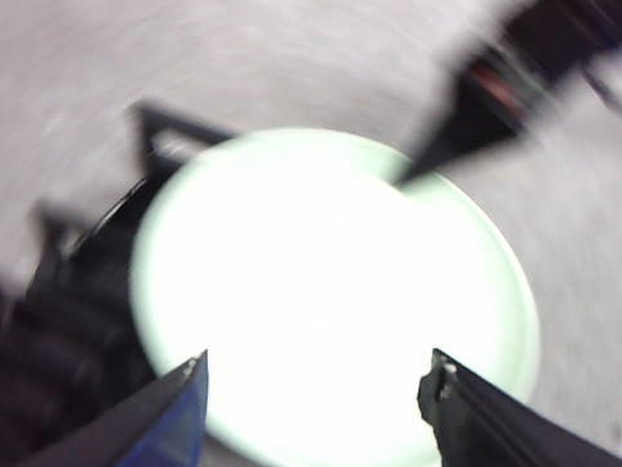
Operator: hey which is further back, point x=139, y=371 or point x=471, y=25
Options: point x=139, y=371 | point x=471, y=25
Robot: point x=471, y=25
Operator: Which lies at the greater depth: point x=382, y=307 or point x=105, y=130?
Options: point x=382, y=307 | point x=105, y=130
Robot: point x=105, y=130
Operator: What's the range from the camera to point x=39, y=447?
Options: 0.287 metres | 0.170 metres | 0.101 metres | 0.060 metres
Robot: 0.287 metres
